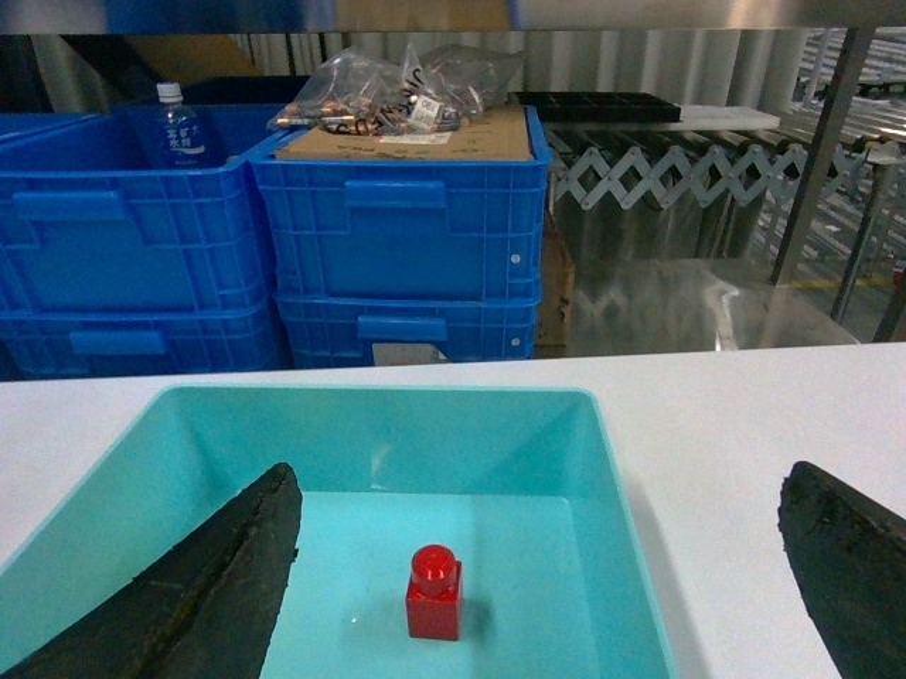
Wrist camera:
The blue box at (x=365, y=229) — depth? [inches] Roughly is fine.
24
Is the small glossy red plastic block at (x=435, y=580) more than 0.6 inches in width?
yes
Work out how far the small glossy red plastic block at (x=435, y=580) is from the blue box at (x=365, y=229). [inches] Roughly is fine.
16
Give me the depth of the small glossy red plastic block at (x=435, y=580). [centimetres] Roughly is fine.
32
